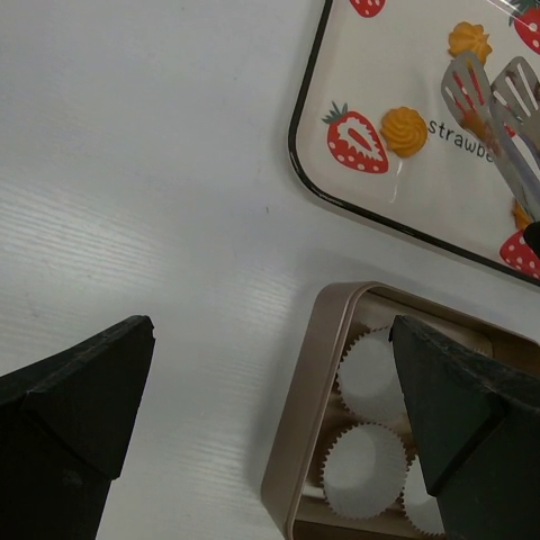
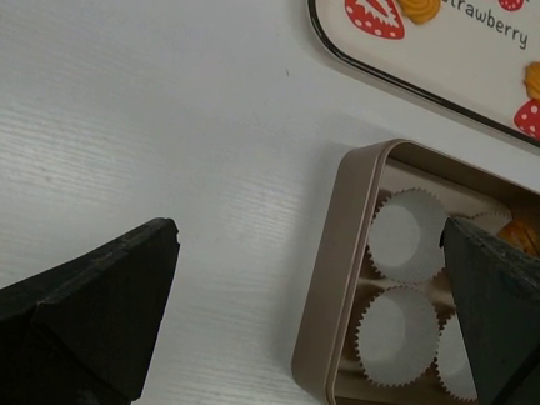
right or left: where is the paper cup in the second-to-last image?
right
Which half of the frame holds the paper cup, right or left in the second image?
right
